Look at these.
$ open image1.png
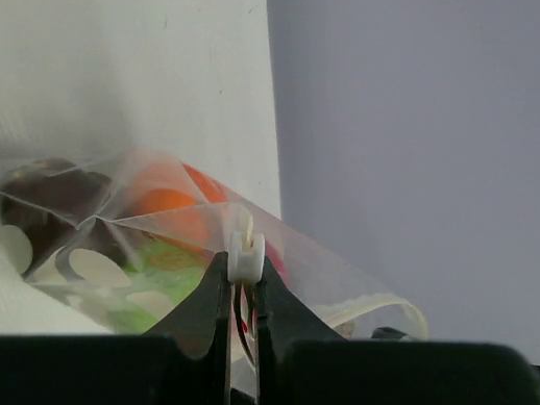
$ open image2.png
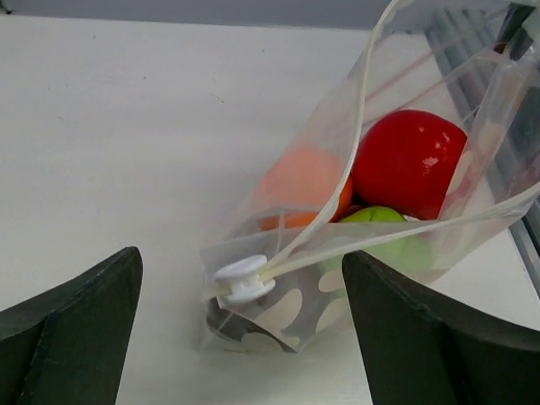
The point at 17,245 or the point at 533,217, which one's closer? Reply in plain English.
I'd say the point at 17,245.
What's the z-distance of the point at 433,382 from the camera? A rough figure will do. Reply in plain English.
I'd estimate 0.09 meters.
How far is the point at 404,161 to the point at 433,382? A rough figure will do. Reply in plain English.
About 0.19 meters, straight-line.
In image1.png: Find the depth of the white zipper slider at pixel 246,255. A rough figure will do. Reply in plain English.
Estimated at 0.12 meters.
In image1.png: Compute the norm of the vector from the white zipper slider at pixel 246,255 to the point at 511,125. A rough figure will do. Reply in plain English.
approx 0.58 meters
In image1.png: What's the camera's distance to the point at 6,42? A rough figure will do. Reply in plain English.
Estimated at 0.27 meters.
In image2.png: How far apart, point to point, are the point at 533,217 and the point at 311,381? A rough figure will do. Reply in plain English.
Around 0.29 meters, point to point.
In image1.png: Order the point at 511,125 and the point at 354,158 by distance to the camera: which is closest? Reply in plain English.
The point at 511,125 is closer to the camera.
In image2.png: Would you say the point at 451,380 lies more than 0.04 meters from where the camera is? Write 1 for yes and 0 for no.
1
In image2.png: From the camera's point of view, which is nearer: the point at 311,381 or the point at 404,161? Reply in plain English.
The point at 404,161 sits closer.
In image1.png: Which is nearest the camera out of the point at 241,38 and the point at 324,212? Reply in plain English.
The point at 241,38, by the look of it.
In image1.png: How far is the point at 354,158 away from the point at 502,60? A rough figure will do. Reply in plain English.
Around 0.25 meters, point to point.
